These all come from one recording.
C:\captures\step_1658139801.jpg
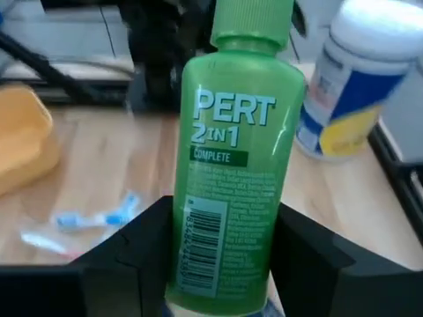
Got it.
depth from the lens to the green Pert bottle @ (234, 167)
82 millimetres

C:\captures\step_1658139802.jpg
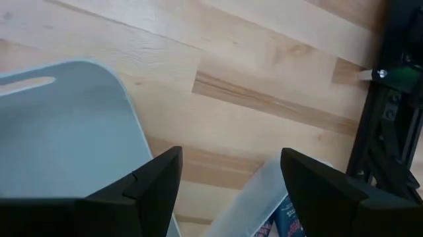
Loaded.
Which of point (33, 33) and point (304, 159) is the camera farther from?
Point (33, 33)

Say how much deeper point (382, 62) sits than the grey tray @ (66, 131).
52 millimetres

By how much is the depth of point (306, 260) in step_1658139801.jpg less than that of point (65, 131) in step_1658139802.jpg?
119 millimetres

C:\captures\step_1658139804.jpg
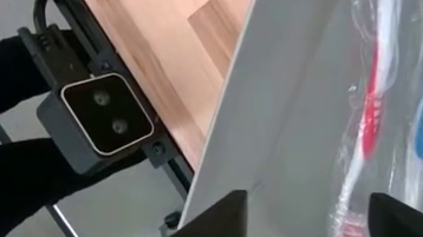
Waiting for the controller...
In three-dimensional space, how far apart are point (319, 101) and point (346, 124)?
18 millimetres

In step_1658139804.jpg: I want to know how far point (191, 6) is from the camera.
216 millimetres

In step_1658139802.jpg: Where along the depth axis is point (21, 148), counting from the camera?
184 millimetres

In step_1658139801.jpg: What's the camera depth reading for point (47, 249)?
345 millimetres

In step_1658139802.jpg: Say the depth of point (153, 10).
200 millimetres

